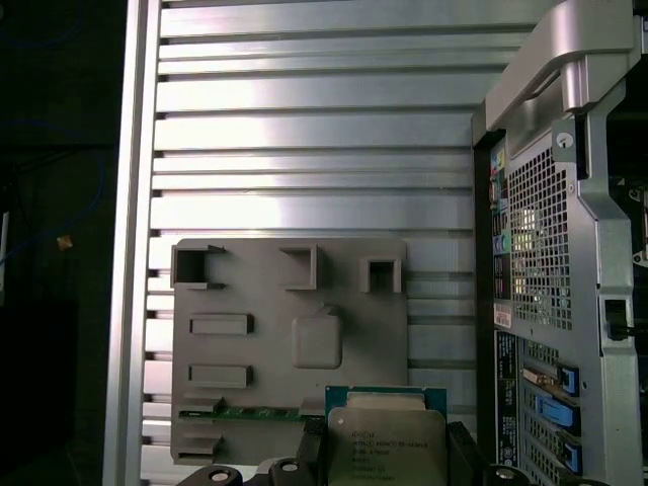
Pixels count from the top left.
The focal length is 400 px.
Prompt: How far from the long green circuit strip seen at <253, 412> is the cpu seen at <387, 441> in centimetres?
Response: It comes to 26.5 cm.

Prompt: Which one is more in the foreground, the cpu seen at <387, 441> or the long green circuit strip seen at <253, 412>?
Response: The cpu sits closer.

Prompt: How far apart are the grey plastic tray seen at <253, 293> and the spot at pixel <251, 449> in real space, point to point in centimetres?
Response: The distance is about 14.1 cm.

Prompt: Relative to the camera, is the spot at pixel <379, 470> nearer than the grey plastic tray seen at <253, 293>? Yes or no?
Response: Yes

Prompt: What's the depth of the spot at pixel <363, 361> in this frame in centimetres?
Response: 36.1 cm or so.

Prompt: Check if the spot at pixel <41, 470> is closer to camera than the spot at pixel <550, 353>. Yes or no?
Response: No

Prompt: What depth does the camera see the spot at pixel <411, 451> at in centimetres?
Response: That's 12.1 cm.

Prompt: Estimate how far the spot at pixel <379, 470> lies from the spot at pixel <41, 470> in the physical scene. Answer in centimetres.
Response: It comes to 151.4 cm.

